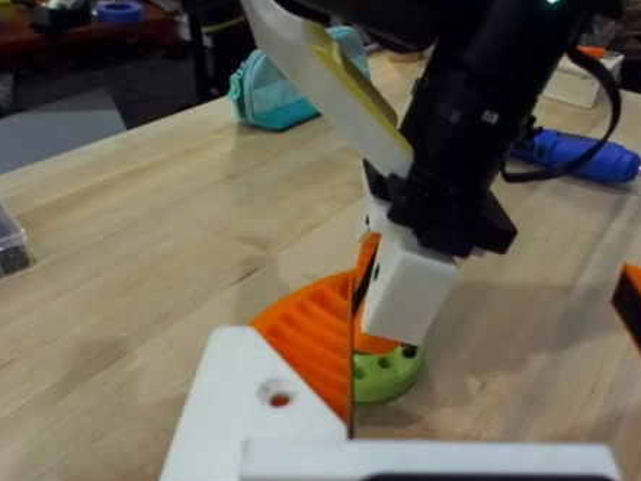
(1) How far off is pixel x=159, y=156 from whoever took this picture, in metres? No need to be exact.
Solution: 0.63
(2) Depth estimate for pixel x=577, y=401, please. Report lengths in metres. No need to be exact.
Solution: 0.34
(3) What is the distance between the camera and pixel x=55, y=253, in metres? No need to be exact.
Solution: 0.48
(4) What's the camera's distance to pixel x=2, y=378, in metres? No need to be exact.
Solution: 0.37
